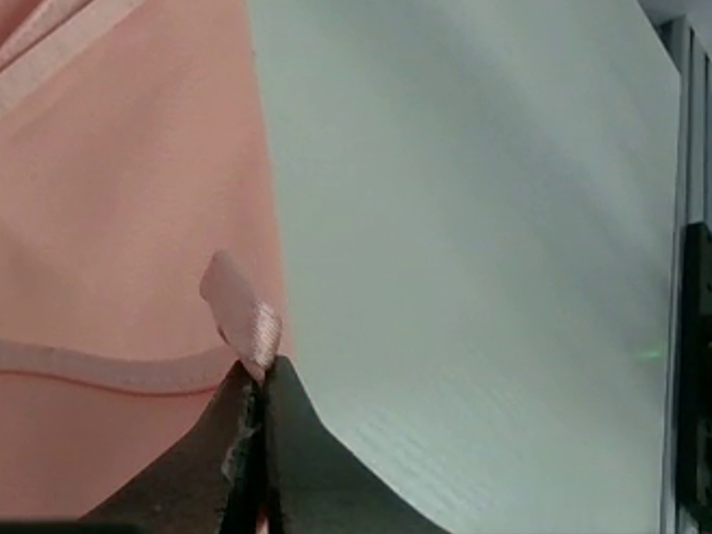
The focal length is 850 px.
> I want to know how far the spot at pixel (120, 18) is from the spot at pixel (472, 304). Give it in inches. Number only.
7.2
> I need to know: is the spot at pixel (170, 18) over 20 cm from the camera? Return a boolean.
True
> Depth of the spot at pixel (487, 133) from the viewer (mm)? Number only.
394
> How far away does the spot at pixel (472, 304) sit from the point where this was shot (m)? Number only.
0.347
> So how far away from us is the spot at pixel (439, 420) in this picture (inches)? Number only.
12.2
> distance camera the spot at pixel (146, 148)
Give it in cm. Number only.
22.8
